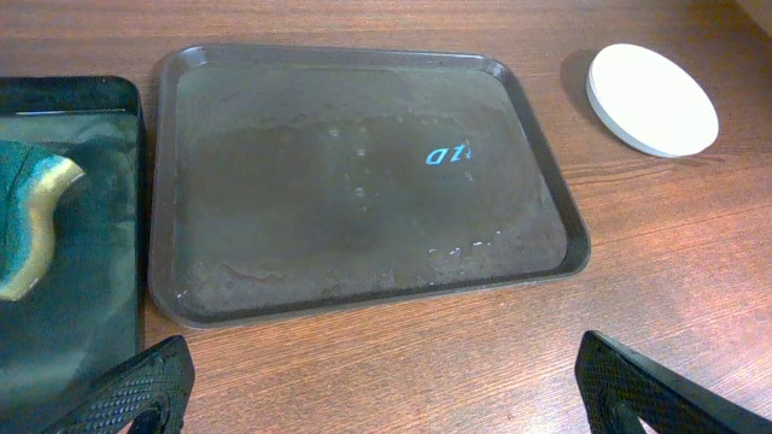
(1) How far is the black tray near (322, 215) from my fingertips? Report lengths in cm.
Solution: 27.7
